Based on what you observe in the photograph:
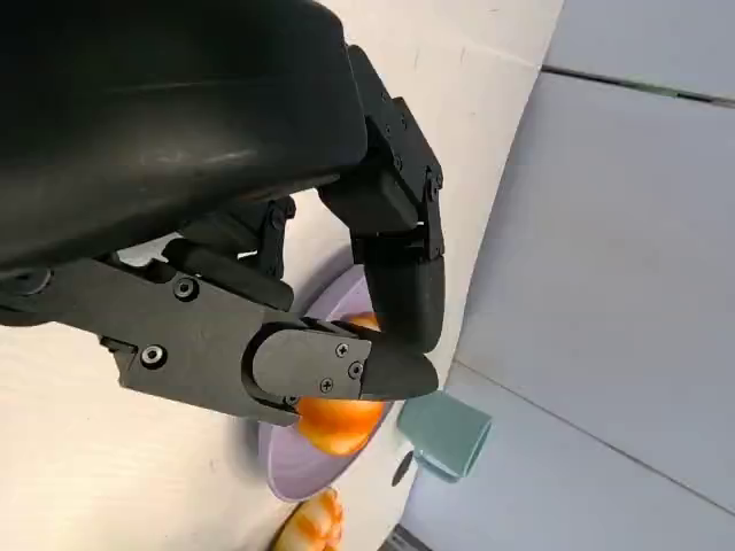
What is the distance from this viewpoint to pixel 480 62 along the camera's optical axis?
362 millimetres

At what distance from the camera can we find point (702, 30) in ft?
1.338

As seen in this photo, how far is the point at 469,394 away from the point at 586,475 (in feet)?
0.596

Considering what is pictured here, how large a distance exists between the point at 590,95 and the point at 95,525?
0.541 m

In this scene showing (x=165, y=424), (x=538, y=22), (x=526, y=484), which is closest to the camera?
(x=165, y=424)

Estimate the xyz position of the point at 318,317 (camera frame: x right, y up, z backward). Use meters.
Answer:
(-0.032, -0.023, -0.261)

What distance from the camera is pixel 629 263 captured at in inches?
19.25

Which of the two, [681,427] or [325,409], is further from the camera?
[681,427]

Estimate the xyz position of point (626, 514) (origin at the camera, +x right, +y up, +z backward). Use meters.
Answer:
(0.318, -0.300, -0.562)

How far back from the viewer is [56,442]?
0.173m

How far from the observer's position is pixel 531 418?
2.007 feet

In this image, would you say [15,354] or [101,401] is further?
[101,401]

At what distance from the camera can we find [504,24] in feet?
1.225

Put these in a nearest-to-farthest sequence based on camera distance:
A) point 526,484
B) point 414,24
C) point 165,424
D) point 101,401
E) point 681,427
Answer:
point 101,401
point 165,424
point 414,24
point 681,427
point 526,484

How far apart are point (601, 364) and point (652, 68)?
325 millimetres

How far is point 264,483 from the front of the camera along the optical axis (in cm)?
33.2

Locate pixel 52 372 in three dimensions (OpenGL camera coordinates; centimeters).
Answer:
(-11.5, -3.4, -16.0)

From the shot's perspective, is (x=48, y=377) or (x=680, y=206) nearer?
(x=48, y=377)

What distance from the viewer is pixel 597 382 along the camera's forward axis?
54.3cm

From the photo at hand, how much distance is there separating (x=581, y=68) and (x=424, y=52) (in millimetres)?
280

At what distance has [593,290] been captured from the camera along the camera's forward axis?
0.520 meters

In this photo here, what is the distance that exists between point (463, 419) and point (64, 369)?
43.8 centimetres

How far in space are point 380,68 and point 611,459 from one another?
54.6 cm
